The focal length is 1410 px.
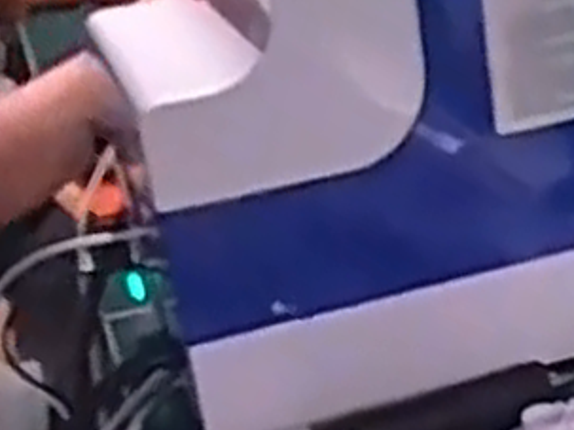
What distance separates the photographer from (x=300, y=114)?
756 mm

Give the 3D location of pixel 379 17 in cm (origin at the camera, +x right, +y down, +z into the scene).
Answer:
(4.9, -10.3, 74.9)

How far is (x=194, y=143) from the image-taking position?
2.426 ft

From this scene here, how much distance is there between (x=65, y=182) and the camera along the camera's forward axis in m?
1.084

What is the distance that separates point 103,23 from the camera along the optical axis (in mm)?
922

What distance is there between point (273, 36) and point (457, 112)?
119 millimetres

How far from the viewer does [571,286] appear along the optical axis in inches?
32.95

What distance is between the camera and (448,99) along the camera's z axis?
0.785 m

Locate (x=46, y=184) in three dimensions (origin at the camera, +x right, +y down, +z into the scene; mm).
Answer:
(-173, -21, 1072)

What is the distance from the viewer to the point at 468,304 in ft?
2.718

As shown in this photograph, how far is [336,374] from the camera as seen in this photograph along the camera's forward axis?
2.667 feet

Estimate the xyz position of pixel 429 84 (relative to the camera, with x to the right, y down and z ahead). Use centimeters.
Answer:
(7.8, -7.1, 77.5)

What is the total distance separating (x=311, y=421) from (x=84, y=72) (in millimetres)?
346

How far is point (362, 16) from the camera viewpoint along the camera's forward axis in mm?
747
